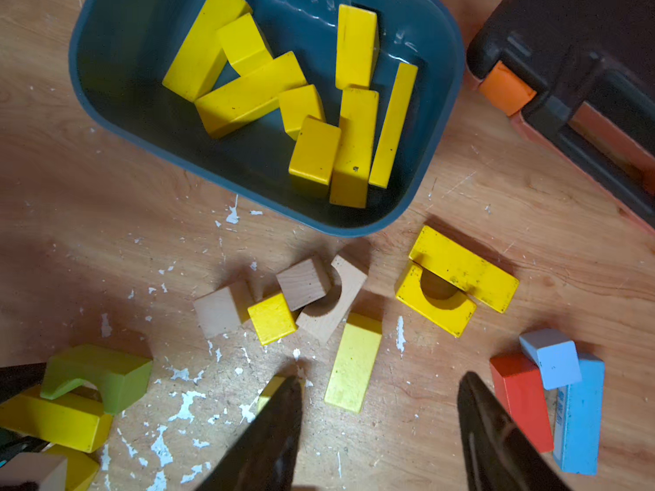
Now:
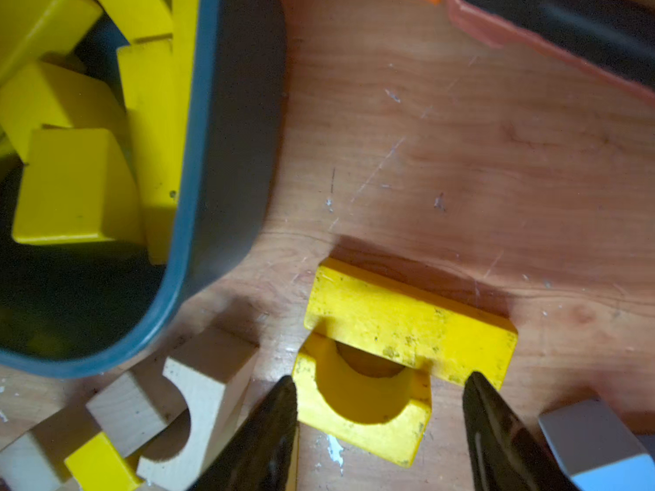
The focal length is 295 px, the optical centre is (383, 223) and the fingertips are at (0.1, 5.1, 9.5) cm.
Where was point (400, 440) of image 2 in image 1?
[457, 320]
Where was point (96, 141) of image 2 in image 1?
[334, 132]
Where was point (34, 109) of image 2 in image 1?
[305, 106]
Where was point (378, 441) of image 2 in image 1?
[446, 319]
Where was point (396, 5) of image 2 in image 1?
[485, 108]
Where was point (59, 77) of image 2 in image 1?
[318, 94]
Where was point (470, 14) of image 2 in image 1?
[525, 126]
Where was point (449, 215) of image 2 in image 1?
[491, 216]
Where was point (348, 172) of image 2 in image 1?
[443, 181]
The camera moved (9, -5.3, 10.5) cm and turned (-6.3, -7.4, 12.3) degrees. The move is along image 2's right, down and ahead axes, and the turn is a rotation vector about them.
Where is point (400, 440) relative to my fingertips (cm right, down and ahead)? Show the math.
Match in image 1: (457, 320)
Lens distortion: small
Corrected for the turn = (457, 320) rotated by (6.3, 7.4, -12.3) degrees = (512, 267)
Shift in y = 267 − 440 = -173 px
Pixels from centre = 267 − 223 = 44 px
Depth = (focal length × move down − pixels from centre × move ahead) / shift = (295 × (-5.3) − 44 × 10.5) / (-173) = (-1563.5 − 462) / (-173) = -2025.5 / (-173) = 11.7 cm
Right of the camera ≈ 0.7 cm
Down from the camera ≈ 8.1 cm
From the fingertips = (right, down, depth) − fingertips = (0.7, 8.1, 11.7) − (0.1, 5.1, 9.5) = (0.6, 3.0, 2.2) cm
Would the fingertips close on that exact spot? no
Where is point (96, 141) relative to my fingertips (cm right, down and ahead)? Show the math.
Match in image 1: (334, 132)
Lens distortion: small
Corrected for the turn = (334, 132) rotated by (6.3, 7.4, -12.3) degrees = (349, 106)
Shift in x = 349 − 96 = 253 px
Pixels from centre = 349 − 383 = -34 px
Depth = (focal length × move right − pixels from centre × move ahead) / shift = (295 × 9 − (-34) × 10.5) / 253 = (2655 − (-357)) / 253 = 3012 / 253 = 11.9 cm
Right of the camera ≈ -11.6 cm
Down from the camera ≈ -3.1 cm
From the fingertips = (right, down, depth) − fingertips = (-11.6, -3.1, 11.9) − (0.1, 5.1, 9.5) = (-11.7, -8.2, 2.4) cm
Would the fingertips close on that exact spot? no
